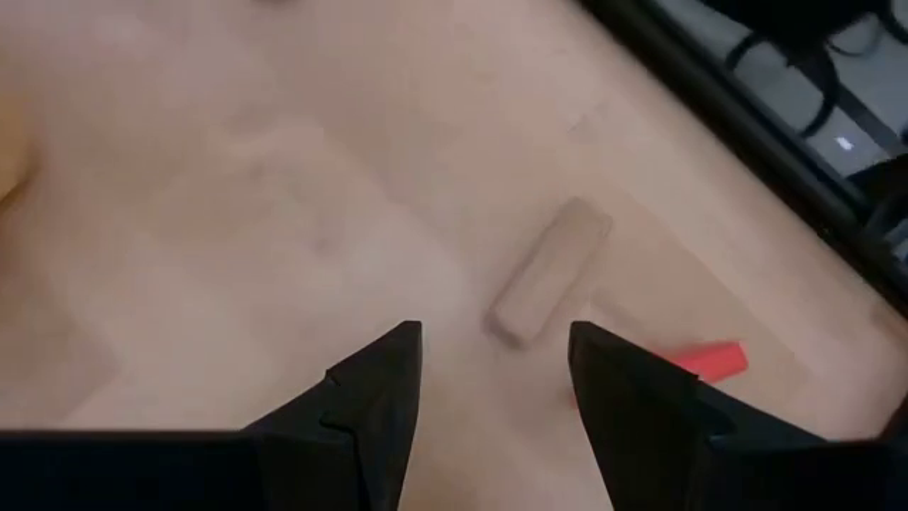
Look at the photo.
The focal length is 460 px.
(1) From the camera's point of view, which way should the gripper move to get away from the red block at (704,361), left or right?
Solution: Left.
(2) If something struck the red block at (704,361) on its right as seen in the photo, would the red block at (704,361) move toward the middle or the edge of the frame?
Solution: The middle.
